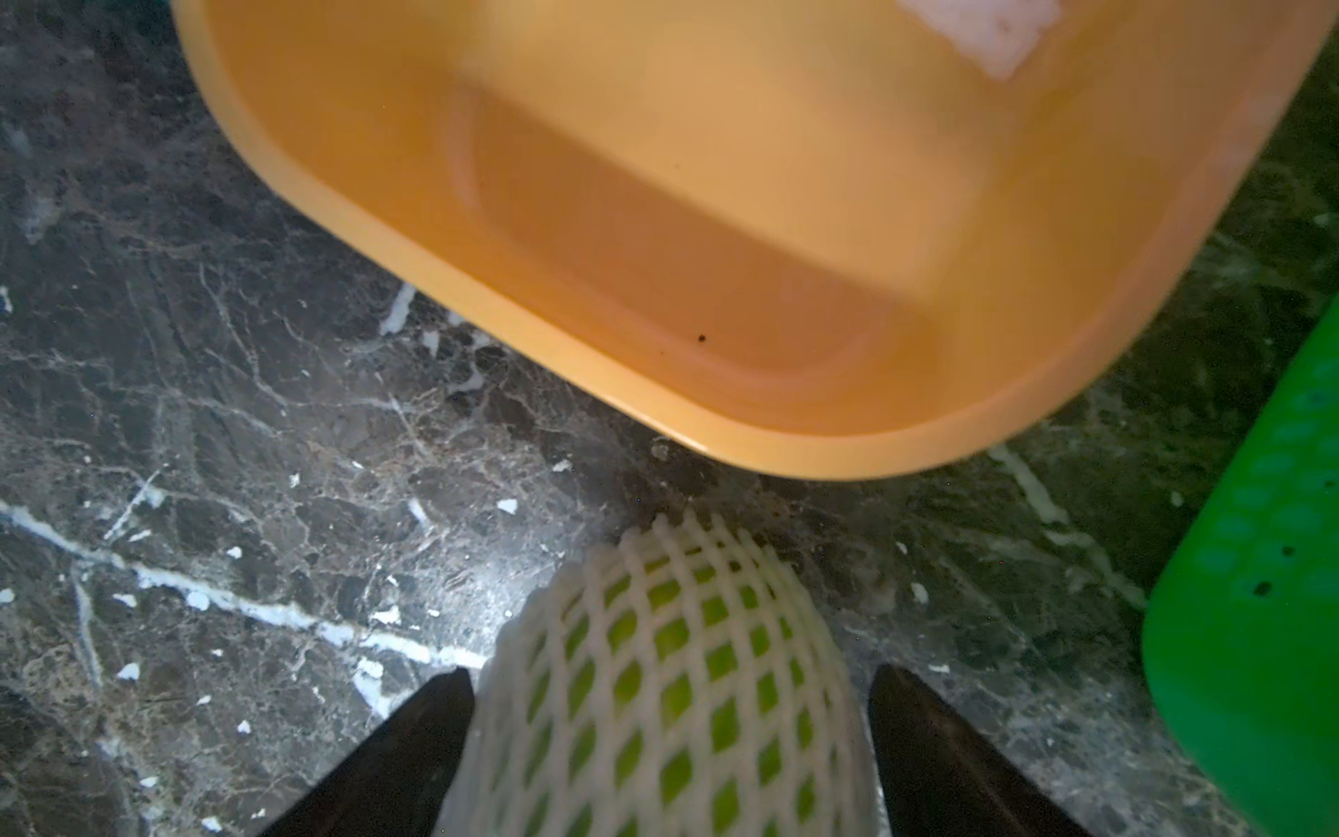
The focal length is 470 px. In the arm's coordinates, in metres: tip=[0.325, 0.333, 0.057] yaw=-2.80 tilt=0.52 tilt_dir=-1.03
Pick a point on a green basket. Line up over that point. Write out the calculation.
Green basket: at (1215, 667)
Spot straight below the gripper: (681, 625)
Error right in the picture ≈ 0.109 m
Error up in the picture ≈ 0.007 m, after correcting for the viewing angle (in raw pixels, the point is below the landing spot)
Picture right, in the arm's axes = (cos(yaw), sin(yaw)) = (cos(-2.80), sin(-2.80)) = (-0.942, -0.335)
Picture up, in the arm's axes = (-sin(yaw), cos(yaw)) = (0.335, -0.942)
Move = error right * picture right + error up * picture up = 0.109 * (-0.942, -0.335) + 0.007 * (0.335, -0.942) = (-0.100, -0.043) m
Goal = tip + move = (0.325, 0.333) + (-0.100, -0.043) = (0.225, 0.290) m
Distance to move = sqrt((-0.100)^2 + (-0.043)^2) = 0.109 m
Lined up already (within 0.02 m)? 0.109 >= 0.02, so no
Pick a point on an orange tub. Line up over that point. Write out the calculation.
Orange tub: at (834, 248)
Spot straight below the gripper: (681, 625)
Error right in the picture ≈ 0.040 m
Error up in the picture ≈ 0.096 m
Picture right, in the arm's axes = (cos(yaw), sin(yaw)) = (cos(-2.80), sin(-2.80)) = (-0.942, -0.335)
Picture up, in the arm's axes = (-sin(yaw), cos(yaw)) = (0.335, -0.942)
Move = error right * picture right + error up * picture up = 0.040 * (-0.942, -0.335) + 0.096 * (0.335, -0.942) = (-0.006, -0.104) m
Goal = tip + move = (0.325, 0.333) + (-0.006, -0.104) = (0.319, 0.229) m
Distance to move = sqrt((-0.006)^2 + (-0.104)^2) = 0.104 m
Lined up already (within 0.02 m)? 0.104 >= 0.02, so no
